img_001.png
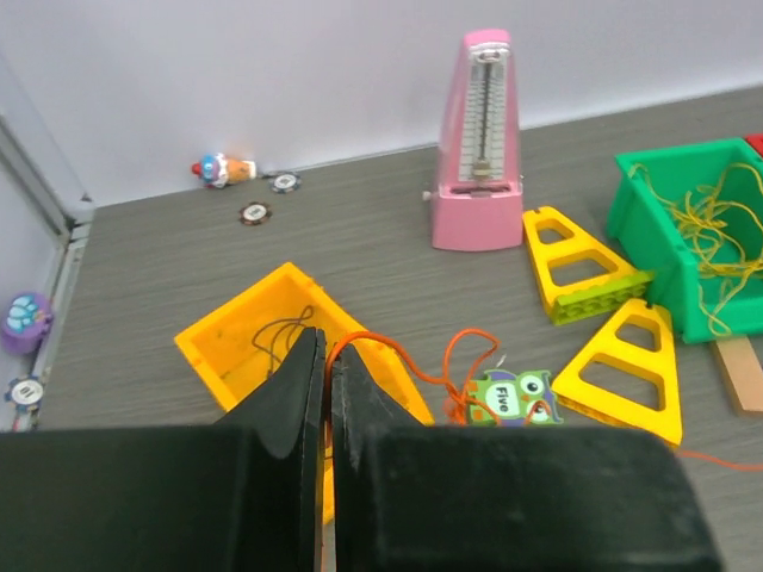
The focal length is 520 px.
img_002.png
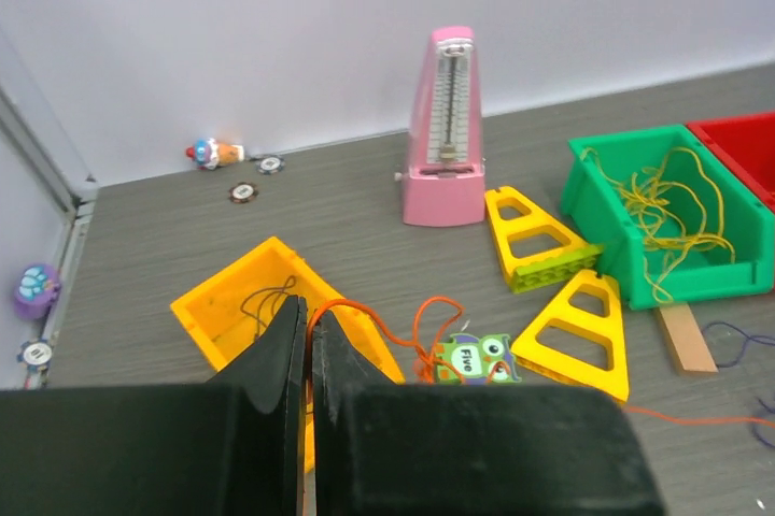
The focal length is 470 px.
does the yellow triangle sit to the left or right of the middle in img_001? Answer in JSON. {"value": "right"}
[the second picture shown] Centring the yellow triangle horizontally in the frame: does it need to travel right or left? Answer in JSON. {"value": "left"}
